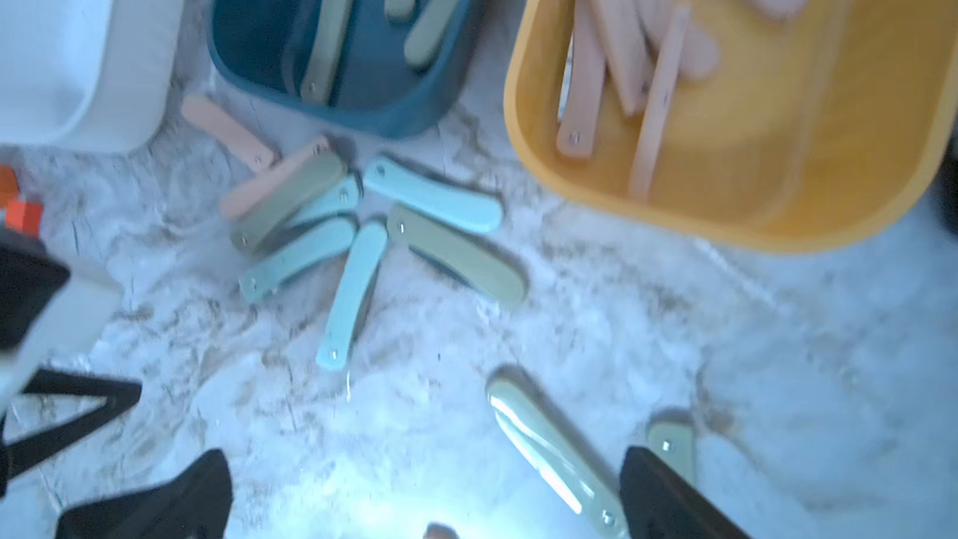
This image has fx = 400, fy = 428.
jaw tip to the yellow tub @ (856, 101) distance - 25 cm.
depth to the teal tub @ (359, 59) - 29 cm.
gripper-frame vertical shift to the teal tub @ (359, 59) - Up by 7 cm.
left or right from the jaws to the teal tub @ (359, 59) - Left.
